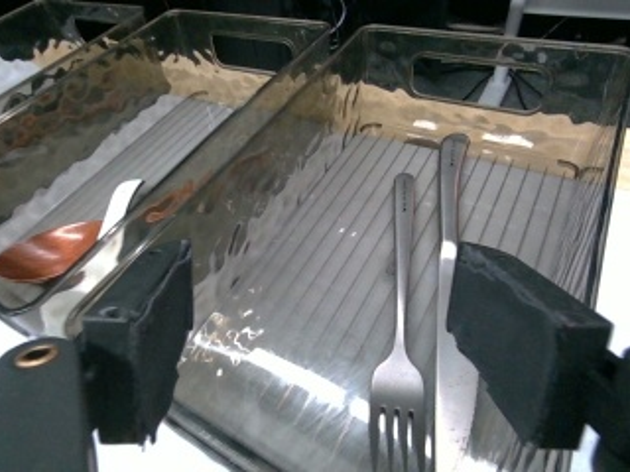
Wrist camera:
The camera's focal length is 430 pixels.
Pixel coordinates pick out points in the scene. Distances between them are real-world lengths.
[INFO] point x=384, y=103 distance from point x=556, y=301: 26.2 cm
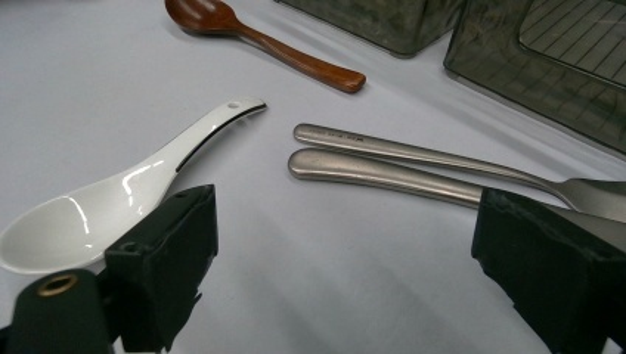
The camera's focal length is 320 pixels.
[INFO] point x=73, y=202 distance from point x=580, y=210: 21.8 cm
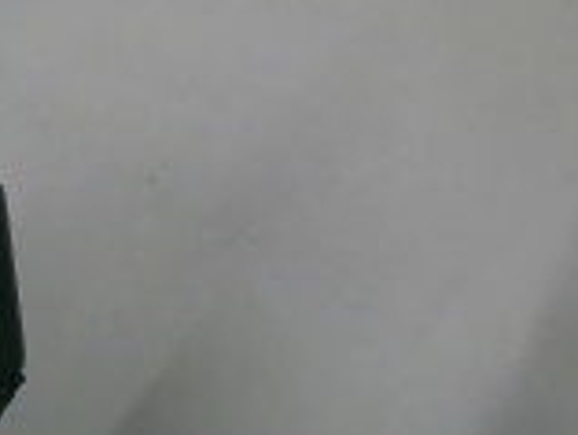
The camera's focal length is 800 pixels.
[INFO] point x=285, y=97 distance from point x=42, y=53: 4.8 cm
